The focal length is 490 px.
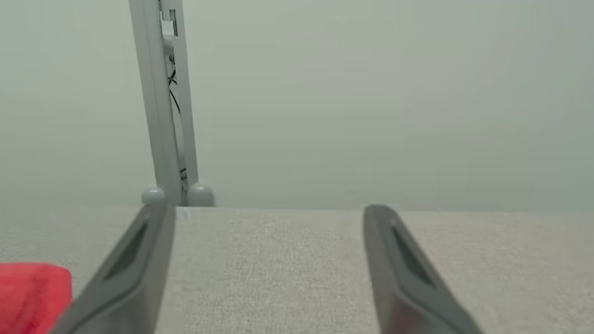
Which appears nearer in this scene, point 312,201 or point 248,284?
point 248,284

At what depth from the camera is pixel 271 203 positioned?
0.758 meters

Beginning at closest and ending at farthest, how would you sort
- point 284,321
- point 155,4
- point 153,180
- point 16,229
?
1. point 284,321
2. point 16,229
3. point 155,4
4. point 153,180

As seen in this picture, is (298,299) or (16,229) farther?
(16,229)

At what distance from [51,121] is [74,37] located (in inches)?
5.25

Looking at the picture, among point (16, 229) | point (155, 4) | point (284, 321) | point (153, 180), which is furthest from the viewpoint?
point (153, 180)

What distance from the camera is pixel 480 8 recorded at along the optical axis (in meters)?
0.628

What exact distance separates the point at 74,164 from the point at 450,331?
75.0cm

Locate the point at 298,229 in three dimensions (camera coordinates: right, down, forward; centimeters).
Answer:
(0.2, 5.2, 40.3)

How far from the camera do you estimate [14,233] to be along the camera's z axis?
392 mm

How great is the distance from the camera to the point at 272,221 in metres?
0.416

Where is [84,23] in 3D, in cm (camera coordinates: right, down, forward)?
(-28.7, -19.5, 65.0)

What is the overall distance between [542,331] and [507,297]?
0.032 metres

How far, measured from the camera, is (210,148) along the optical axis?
73.3 centimetres

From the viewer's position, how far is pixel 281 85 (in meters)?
0.686

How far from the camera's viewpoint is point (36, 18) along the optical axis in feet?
2.129

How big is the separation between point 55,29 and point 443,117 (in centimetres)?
54.5

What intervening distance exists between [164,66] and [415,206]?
419mm

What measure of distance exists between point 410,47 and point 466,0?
0.086 metres

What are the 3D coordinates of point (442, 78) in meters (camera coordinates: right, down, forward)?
(0.194, -0.118, 0.664)

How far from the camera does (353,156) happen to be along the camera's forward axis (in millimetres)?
718

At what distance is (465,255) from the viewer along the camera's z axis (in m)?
0.360
